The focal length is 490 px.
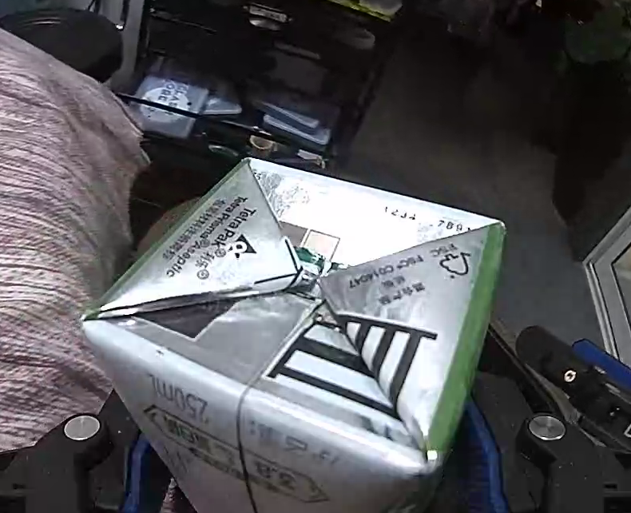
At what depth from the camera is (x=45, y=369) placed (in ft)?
0.535

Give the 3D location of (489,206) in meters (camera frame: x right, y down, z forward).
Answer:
(0.588, -0.162, 1.586)

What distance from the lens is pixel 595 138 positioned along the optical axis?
5.259ft

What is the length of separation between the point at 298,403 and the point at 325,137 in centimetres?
66.3

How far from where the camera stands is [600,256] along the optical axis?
4.618 ft

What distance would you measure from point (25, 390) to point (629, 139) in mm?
1800

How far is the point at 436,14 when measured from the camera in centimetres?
248.0

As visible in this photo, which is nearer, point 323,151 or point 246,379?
point 246,379

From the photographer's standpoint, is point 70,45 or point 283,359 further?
point 70,45

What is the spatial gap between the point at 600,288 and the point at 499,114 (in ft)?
3.488

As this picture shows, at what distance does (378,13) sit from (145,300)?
587 millimetres

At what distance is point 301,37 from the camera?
1.971 feet

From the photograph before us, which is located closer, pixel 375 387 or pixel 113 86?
pixel 375 387

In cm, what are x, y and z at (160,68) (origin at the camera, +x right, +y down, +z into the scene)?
(-23.1, -27.5, 66.5)

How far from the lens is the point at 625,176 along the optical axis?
1279 mm

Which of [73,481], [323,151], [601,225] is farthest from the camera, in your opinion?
[601,225]

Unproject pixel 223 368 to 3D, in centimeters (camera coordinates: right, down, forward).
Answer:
(-1.3, 1.7, 7.0)

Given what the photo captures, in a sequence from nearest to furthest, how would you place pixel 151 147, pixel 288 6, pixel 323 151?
pixel 288 6, pixel 151 147, pixel 323 151

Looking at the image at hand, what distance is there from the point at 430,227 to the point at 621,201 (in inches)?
59.48

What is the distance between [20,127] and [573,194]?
1877 millimetres

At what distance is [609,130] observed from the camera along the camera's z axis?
1523mm

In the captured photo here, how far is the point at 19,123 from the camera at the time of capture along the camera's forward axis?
8.92 inches

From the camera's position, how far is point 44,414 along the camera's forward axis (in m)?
0.153
